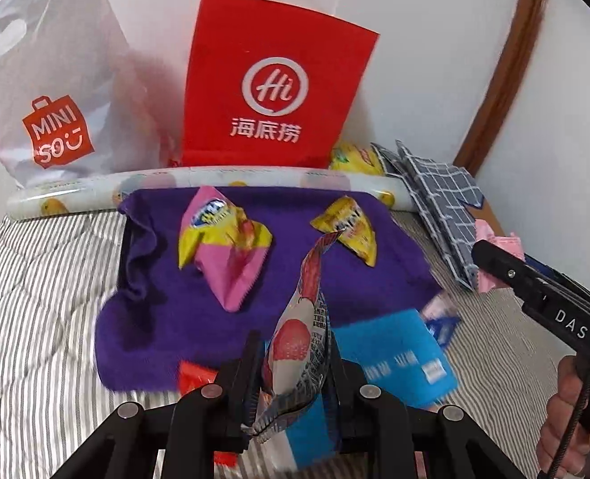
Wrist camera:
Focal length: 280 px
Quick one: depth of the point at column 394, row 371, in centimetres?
17.3

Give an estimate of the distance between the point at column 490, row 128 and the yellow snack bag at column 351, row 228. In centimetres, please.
59.2

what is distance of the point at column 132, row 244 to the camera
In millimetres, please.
237

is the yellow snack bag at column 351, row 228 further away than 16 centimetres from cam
yes

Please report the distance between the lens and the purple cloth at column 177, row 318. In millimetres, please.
219

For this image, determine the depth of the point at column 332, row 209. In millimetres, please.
335

